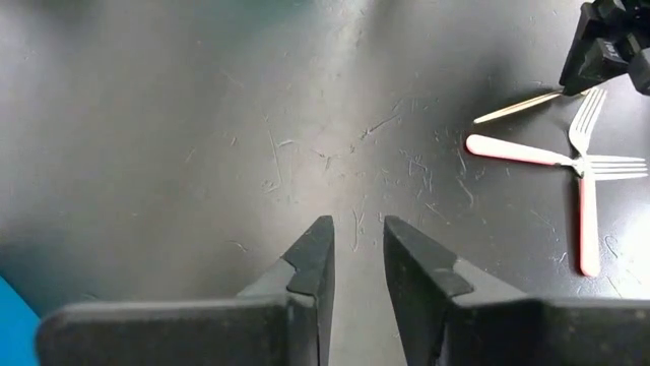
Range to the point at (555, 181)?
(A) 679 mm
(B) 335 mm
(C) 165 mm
(B) 335 mm
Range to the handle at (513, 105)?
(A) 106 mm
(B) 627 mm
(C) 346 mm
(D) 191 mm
(C) 346 mm
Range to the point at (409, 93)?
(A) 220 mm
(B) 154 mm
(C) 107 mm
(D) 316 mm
(D) 316 mm
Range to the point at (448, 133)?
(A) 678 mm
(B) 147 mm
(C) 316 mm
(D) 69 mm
(C) 316 mm
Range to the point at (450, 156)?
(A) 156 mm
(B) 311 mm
(B) 311 mm
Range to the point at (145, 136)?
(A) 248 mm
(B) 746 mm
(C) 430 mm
(A) 248 mm
